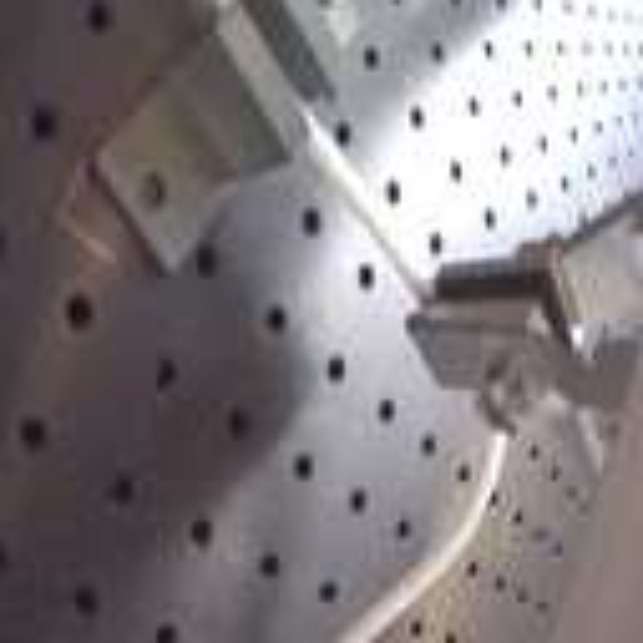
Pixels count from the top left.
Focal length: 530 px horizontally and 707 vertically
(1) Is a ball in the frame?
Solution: no
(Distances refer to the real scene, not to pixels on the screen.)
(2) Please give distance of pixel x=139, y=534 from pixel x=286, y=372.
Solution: 5.5 cm
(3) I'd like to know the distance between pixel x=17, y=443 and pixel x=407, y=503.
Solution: 13.2 cm
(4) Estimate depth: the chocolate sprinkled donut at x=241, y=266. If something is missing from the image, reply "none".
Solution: none
